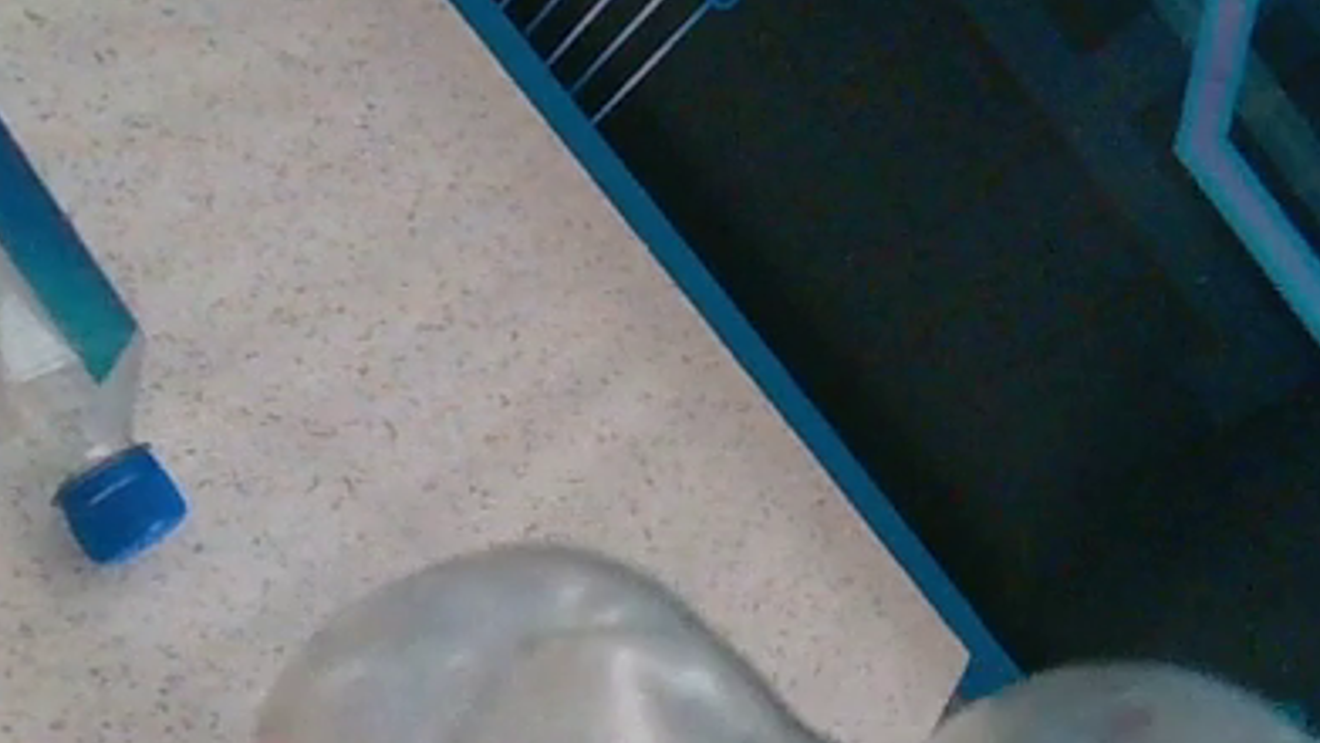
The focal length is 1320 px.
The blue cap sits 357 mm from the camera.
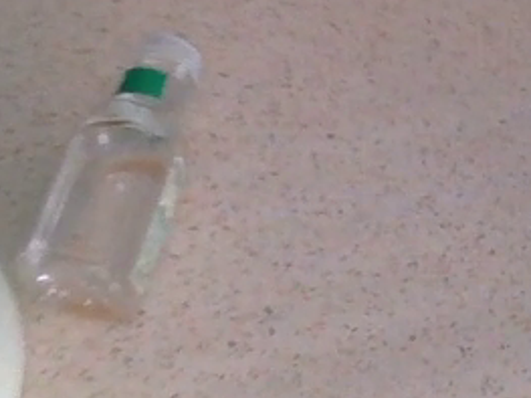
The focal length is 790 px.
The bottle sits 414 mm from the camera.
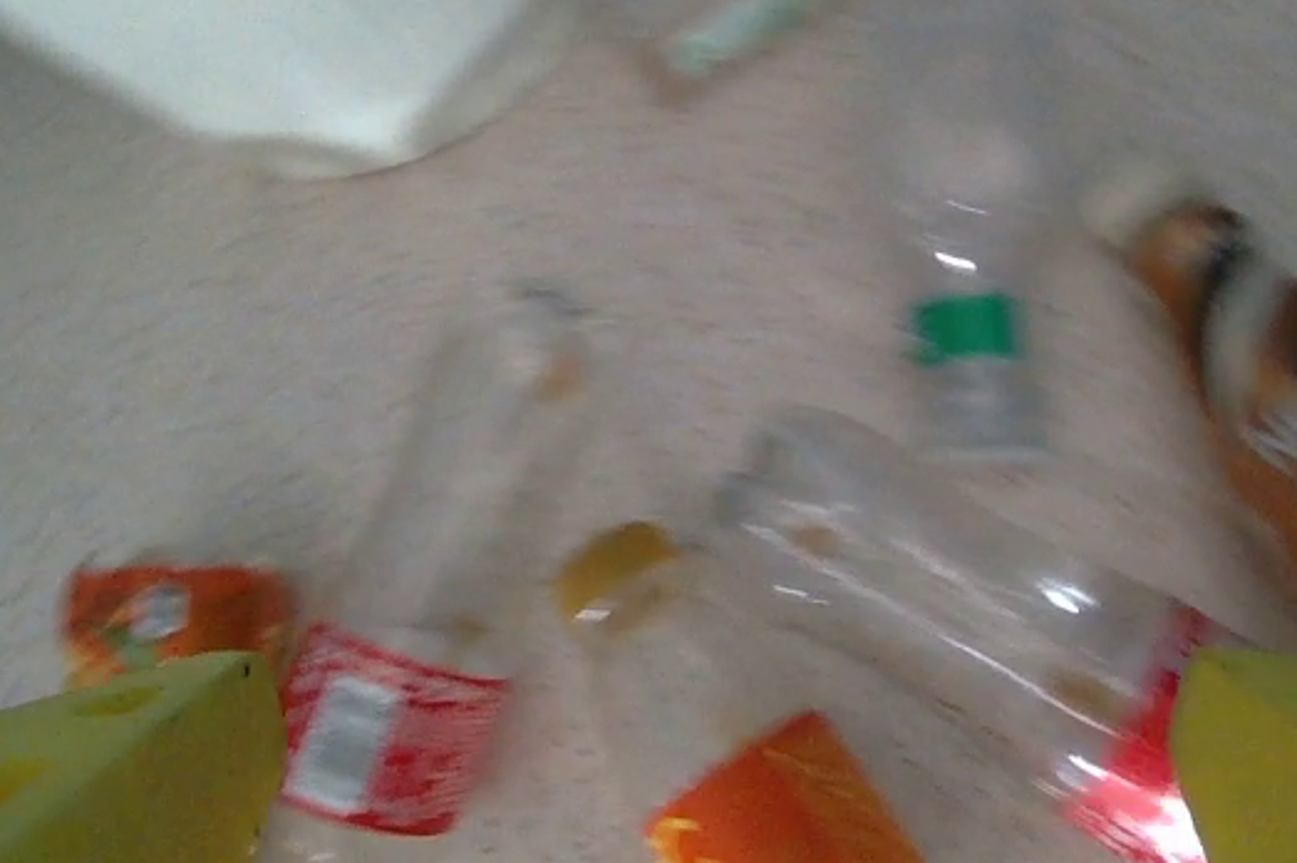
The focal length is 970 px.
The green label at x=956, y=328 sits 277 mm from the camera.
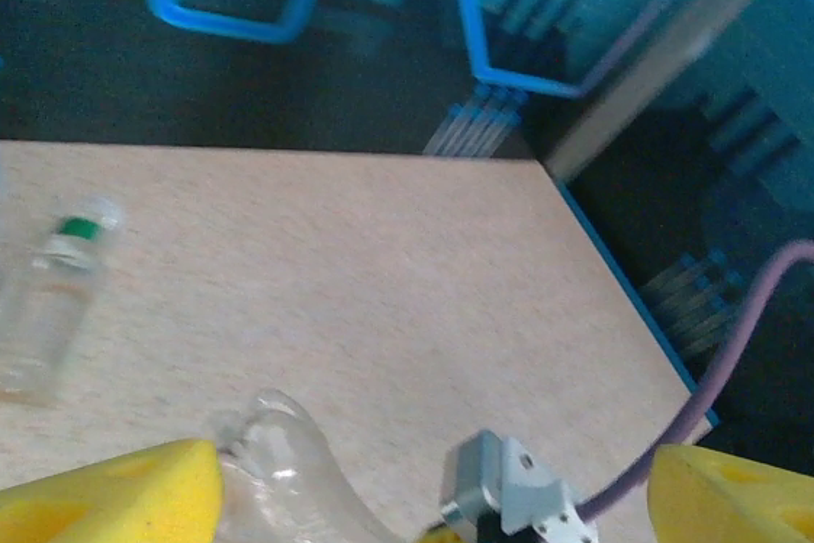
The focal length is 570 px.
The white-topped bottle at x=26, y=330 sits 380 mm from the camera.
